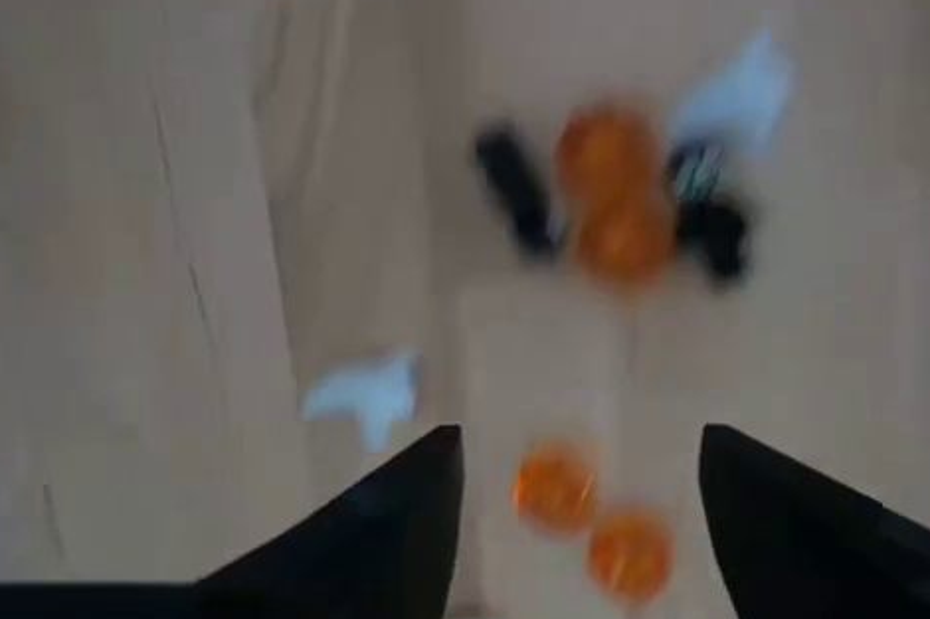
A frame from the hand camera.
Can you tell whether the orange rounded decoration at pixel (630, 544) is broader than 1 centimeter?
yes
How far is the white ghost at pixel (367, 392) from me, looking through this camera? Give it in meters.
0.174 meters
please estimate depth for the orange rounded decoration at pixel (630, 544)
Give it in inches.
6.8 inches
